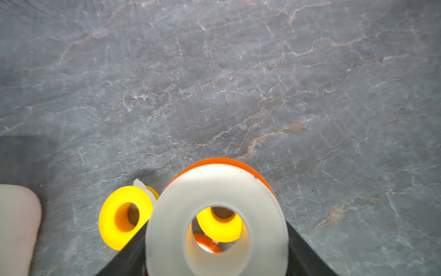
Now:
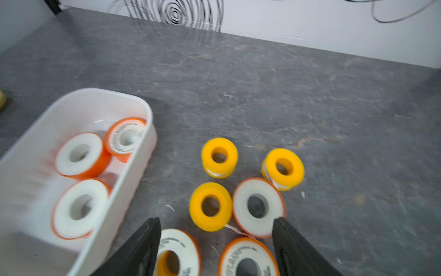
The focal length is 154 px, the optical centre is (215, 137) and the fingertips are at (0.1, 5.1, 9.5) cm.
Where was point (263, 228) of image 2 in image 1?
out of view
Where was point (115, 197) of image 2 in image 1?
out of view
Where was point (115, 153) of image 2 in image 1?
out of view
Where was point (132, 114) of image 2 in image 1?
out of view
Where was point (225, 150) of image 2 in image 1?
[136, 205]
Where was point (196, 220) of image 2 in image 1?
out of view
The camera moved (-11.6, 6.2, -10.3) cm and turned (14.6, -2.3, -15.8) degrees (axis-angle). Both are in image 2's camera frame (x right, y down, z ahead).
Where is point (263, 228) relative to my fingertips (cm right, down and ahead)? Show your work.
Match in image 1: out of view, so can't triangulate
Estimated depth ≈ 20.0 cm
Right of the camera ≈ 6.2 cm
Down from the camera ≈ 11.1 cm
Offset = (right, down, depth) - fingertips = (6.2, 11.1, 20.0) - (0.1, 5.1, 9.5) = (6.1, 6.0, 10.5) cm
If I closed now, would that point be between the fingertips? no
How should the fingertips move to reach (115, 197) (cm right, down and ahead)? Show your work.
Match in image 1: out of view, so can't triangulate
Estimated depth ≈ 17.9 cm
Right of the camera ≈ -11.7 cm
Down from the camera ≈ 6.5 cm
Offset = (right, down, depth) - fingertips = (-11.7, 6.5, 17.9) - (0.1, 5.1, 9.5) = (-11.8, 1.4, 8.4) cm
If I closed now, would that point be between the fingertips? no
